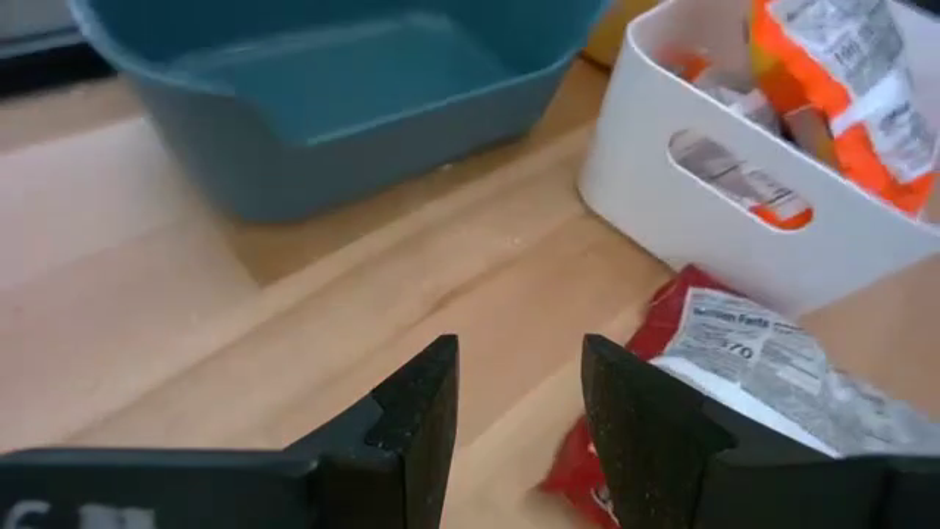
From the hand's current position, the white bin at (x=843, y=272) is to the right.
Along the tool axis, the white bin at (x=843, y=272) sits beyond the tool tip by 0.069 meters.
